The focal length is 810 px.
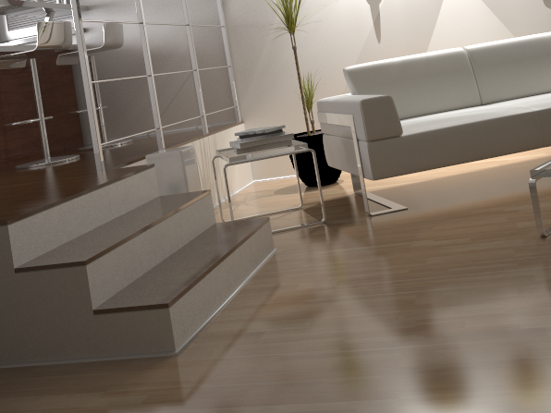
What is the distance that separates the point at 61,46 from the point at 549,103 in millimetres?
2842

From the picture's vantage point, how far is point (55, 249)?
2.83 metres

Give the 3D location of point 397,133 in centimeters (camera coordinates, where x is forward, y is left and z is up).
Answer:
(391, -58, 35)

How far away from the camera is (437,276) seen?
2.88 metres

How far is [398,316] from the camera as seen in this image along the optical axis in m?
2.54

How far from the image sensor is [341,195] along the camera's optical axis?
4.83 metres

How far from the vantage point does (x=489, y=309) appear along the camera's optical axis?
8.11ft

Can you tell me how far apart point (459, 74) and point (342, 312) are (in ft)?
7.73

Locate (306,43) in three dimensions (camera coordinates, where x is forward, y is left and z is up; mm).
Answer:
(5763, -227, 1160)

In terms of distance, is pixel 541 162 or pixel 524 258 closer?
pixel 524 258

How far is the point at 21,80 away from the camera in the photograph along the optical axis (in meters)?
5.48

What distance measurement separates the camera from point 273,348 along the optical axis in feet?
8.03

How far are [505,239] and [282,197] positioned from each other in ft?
6.86

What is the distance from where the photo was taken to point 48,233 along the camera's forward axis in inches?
112

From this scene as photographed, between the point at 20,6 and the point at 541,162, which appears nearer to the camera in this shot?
the point at 541,162

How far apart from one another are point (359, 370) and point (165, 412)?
1.61 feet

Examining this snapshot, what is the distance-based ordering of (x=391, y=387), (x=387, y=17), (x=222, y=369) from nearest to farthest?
(x=391, y=387) < (x=222, y=369) < (x=387, y=17)

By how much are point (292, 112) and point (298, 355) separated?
3688mm

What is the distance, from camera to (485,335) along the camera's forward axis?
227cm

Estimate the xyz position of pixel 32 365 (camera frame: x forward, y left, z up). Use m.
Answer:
(2.66, 0.75, -0.48)

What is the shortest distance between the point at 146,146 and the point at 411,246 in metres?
2.17

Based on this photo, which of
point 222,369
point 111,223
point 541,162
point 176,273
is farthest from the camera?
point 541,162

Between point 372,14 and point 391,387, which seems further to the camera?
point 372,14
